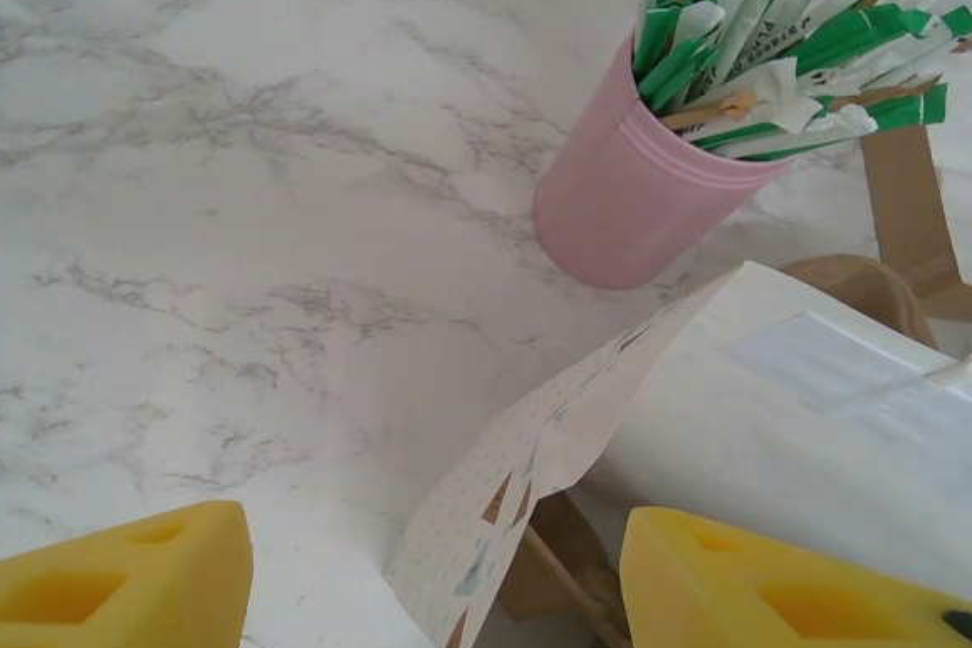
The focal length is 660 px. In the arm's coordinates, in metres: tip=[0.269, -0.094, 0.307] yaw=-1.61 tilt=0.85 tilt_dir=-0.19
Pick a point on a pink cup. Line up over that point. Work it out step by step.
Pink cup: at (630, 195)
Going straight down, the gripper lands at: (352, 550)
Offset right in the image ≈ 0.133 m
Offset up in the image ≈ 0.181 m
Image right, in the arm's axes = (cos(yaw), sin(yaw)) = (cos(-1.61), sin(-1.61)) = (-0.039, -0.999)
Image up, in the arm's axes = (-sin(yaw), cos(yaw)) = (0.999, -0.039)
Move = offset right * image right + offset up * image up = 0.133 * (-0.039, -0.999) + 0.181 * (0.999, -0.039) = (0.176, -0.140) m
New position = tip + move = (0.269, -0.094) + (0.176, -0.140) = (0.445, -0.234) m
Distance to move = sqrt(0.176^2 + (-0.140)^2) = 0.225 m
Already lined up (within 0.02 m)? 0.225 >= 0.02, so no
